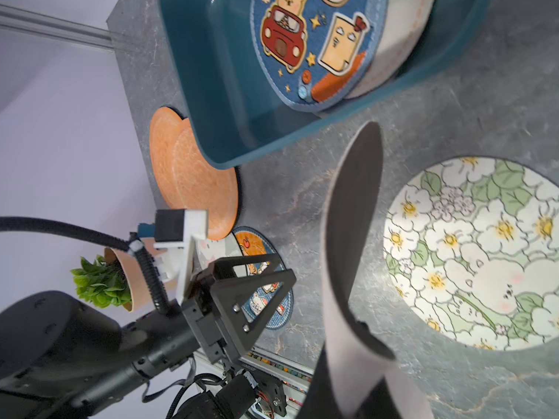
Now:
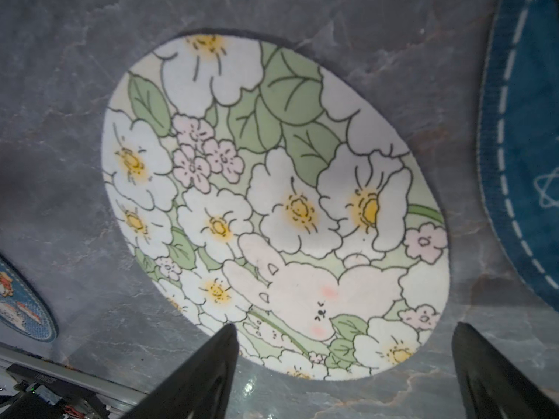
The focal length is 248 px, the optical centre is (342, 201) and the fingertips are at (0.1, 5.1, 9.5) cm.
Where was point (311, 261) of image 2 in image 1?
[506, 257]
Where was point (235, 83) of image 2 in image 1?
[479, 173]
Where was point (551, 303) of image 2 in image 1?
out of view
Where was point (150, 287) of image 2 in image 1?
[384, 281]
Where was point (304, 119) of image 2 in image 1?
[512, 186]
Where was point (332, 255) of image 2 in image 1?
[521, 253]
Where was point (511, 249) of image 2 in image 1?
out of view
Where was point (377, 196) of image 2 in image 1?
[551, 219]
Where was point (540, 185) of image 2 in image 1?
out of view
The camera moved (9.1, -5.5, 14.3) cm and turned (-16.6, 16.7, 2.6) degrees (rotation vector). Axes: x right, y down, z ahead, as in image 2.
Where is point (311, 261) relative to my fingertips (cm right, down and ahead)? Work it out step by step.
Same point in image 1: (506, 257)
Lens distortion: small
Corrected for the turn = (506, 257) rotated by (16.6, -16.7, -2.6) degrees = (415, 176)
Disparity in x = 415 - 311 = 104 px
Pixels from centre = 415 - 342 = 73 px
Depth = (focal length * move right - pixels from centre * move ahead) / disparity = (248 * 9.1 - 73 * 14.3) / 104 = (2256.8 - 1043.9) / 104 = 1212.9 / 104 = 11.7 cm
Right of the camera = (x - centre x) * depth / focal length = (311 - 342) * 11.7 / 248 = -1.5 cm
Down from the camera = (y - centre y) * depth / focal length = (261 - 201) * 11.7 / 248 = 2.8 cm
Offset = (right, down, depth) - fingertips = (-1.5, 2.8, 11.7) - (0.1, 5.1, 9.5) = (-1.6, -2.3, 2.2) cm
Between the fingers? no
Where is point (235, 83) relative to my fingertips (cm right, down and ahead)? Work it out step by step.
Same point in image 1: (479, 173)
Lens distortion: small
Corrected for the turn = (479, 173) rotated by (16.6, -16.7, -2.6) degrees = (399, 98)
Disparity in x = 399 - 235 = 164 px
Pixels from centre = 399 - 342 = 57 px
Depth = (focal length * move right - pixels from centre * move ahead) / disparity = (248 * 9.1 - 57 * 14.3) / 164 = (2256.8 - 815.1) / 164 = 1441.7 / 164 = 8.8 cm
Right of the camera ~ -3.8 cm
Down from the camera ~ -3.9 cm
Offset = (right, down, depth) - fingertips = (-3.8, -3.9, 8.8) - (0.1, 5.1, 9.5) = (-3.9, -9.0, -0.7) cm
Between the fingers? no
